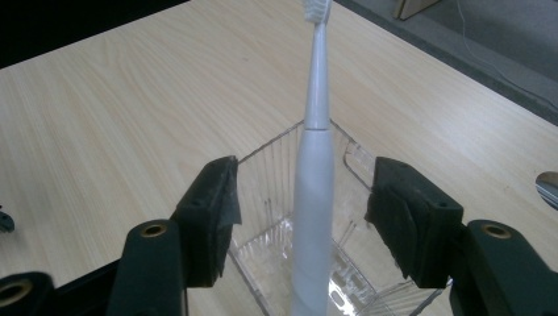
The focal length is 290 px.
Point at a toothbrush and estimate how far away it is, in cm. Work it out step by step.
Pixel: (315, 159)
Endpoints: (297, 157), (331, 158)
Apparent span = sqrt((331 - 297)^2 + (158 - 157)^2) = 34 px
True span ≈ 1.9 cm
Distance from the camera = focal length * true span / apparent span = 290 * 1.9 / 34 = 16.2 cm
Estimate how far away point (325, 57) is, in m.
0.157
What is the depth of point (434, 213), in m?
0.069
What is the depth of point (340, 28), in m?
0.428
